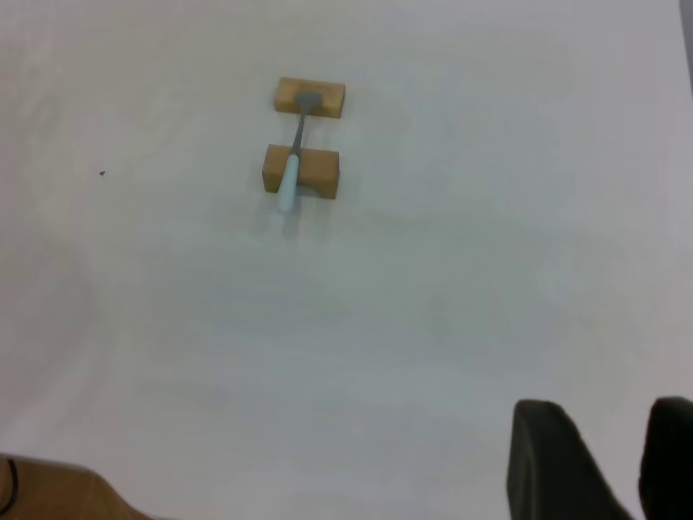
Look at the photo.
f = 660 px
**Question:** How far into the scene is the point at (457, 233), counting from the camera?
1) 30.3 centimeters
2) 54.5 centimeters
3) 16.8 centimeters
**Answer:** 2

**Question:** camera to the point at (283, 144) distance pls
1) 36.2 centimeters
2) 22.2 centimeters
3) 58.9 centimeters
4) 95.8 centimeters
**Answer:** 3

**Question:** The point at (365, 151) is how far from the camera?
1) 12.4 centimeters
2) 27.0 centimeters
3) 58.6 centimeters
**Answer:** 3

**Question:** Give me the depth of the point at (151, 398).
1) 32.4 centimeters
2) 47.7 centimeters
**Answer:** 2

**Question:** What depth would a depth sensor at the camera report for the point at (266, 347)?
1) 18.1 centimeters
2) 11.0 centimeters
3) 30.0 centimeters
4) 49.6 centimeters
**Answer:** 4

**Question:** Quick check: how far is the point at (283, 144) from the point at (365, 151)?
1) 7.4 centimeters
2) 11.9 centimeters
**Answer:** 1

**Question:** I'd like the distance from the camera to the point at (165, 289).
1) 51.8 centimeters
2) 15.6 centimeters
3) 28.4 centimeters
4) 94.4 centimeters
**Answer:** 1

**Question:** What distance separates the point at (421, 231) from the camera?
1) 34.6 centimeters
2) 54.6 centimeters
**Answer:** 2

